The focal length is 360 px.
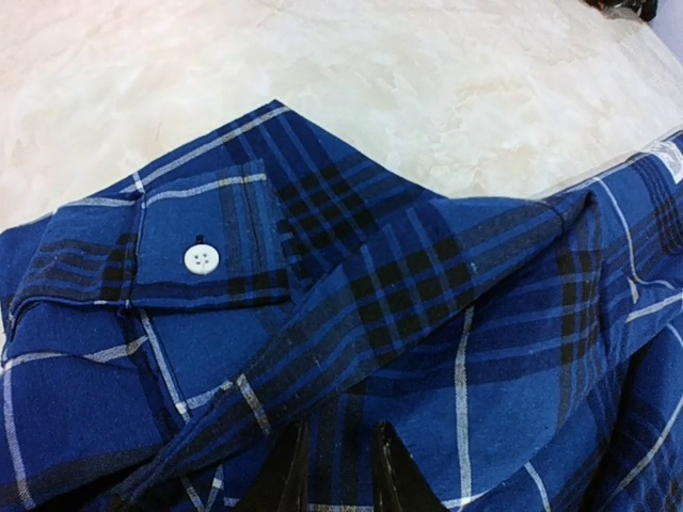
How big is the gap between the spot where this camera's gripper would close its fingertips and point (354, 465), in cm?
2.2

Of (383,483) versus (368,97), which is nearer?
(383,483)

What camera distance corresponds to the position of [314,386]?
0.097 m

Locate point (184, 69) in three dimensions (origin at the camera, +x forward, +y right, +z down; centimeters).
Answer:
(17.9, -8.9, -10.4)

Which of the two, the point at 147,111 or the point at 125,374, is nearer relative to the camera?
the point at 125,374

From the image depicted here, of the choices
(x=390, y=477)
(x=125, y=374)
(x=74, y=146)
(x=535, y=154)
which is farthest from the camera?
(x=535, y=154)

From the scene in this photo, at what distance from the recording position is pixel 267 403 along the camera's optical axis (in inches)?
3.52

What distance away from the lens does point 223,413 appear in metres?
0.083

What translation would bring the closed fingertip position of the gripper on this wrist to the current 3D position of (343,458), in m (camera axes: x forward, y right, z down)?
(0.012, 0.001, 0.015)

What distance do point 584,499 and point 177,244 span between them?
21.4cm

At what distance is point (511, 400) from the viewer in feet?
0.328

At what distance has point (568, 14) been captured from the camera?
11.20 inches

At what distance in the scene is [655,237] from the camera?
0.564 ft

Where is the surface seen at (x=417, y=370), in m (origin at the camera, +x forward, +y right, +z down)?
(0.111, 0.025, 0.039)

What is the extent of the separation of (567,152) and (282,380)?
0.712ft

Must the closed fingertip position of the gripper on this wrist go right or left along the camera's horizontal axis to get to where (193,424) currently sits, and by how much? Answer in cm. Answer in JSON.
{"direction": "left", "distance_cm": 3.8}

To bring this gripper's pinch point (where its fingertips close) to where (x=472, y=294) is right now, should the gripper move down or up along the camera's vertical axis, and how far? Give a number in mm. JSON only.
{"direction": "up", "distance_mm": 39}

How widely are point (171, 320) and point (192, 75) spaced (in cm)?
14.4

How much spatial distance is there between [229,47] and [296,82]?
0.053 metres

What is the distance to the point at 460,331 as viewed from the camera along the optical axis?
0.111m

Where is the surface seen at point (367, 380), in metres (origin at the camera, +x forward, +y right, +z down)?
(0.113, 0.009, 0.042)

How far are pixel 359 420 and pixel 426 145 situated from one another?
0.136 m

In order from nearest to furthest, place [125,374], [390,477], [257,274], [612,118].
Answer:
[390,477] → [125,374] → [257,274] → [612,118]

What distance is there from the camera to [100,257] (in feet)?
0.358

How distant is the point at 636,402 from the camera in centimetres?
12.5

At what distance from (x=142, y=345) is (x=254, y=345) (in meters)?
0.037
